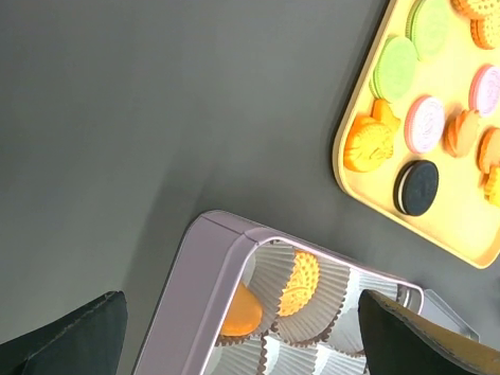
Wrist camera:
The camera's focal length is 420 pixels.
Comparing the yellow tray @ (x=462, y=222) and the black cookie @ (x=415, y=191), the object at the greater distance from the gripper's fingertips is the yellow tray.
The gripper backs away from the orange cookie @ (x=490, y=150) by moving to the left.
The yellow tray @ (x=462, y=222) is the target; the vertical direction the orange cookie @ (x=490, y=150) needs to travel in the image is down.
